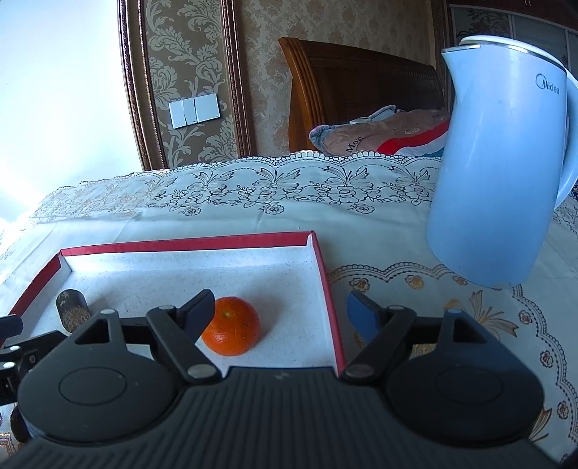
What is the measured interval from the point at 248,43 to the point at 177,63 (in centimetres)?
32.7

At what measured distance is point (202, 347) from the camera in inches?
7.31

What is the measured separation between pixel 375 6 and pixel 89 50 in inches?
63.33

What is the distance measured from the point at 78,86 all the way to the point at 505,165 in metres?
0.985

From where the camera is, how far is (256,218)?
1.134 feet

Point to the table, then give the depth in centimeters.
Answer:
[451,299], 19.9 centimeters

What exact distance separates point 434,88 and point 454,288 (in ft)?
7.657

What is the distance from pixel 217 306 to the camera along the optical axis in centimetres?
18.0

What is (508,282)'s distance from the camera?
194 mm

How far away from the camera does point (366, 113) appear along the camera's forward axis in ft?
4.109

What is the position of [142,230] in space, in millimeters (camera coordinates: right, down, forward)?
(-194, 3, 343)

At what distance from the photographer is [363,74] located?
1199 millimetres

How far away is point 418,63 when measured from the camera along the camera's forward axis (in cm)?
161.9

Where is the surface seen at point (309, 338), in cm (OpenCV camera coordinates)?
(2.1, 8.2, 18.9)

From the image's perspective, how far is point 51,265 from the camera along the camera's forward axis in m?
0.240

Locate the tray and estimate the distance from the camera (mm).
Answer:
[321,274], 205 mm

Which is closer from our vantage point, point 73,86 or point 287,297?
point 287,297

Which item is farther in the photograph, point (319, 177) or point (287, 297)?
point (319, 177)

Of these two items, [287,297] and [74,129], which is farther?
[74,129]
